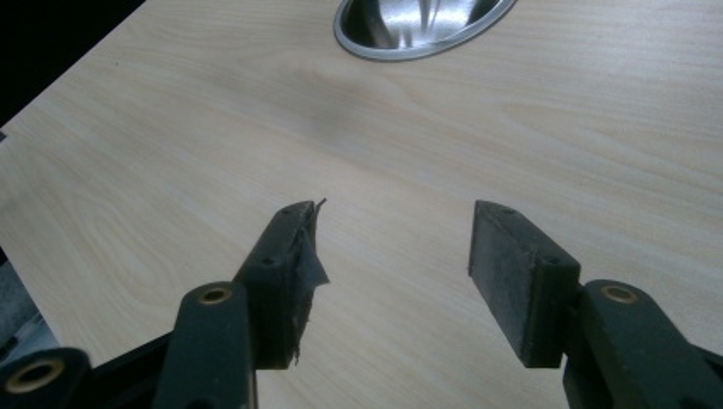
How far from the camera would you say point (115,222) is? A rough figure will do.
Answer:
Around 0.28 m.
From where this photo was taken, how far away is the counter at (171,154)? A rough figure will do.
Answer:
Around 0.30 m.
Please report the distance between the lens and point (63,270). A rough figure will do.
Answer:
Around 0.27 m.
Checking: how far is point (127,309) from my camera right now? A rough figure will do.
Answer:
Around 0.23 m.
